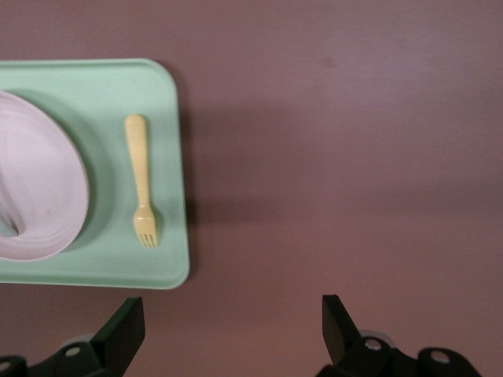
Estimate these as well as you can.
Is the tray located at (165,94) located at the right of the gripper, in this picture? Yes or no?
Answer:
No.
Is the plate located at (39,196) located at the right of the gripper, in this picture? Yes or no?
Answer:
No.
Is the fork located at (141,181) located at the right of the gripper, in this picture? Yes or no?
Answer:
No.
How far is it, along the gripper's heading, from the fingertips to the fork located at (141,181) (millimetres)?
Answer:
Looking down the gripper's axis, the fingertips are behind the fork located at (141,181) by 184 millimetres.
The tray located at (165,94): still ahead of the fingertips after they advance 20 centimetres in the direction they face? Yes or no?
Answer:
No.
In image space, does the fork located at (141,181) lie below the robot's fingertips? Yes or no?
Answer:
No.
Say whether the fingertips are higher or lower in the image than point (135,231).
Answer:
In the image, the fingertips appear lower than point (135,231).
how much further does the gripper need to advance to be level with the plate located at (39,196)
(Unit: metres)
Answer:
In the gripper's forward direction, the gap from the tips to the plate located at (39,196) measures 0.204 metres.
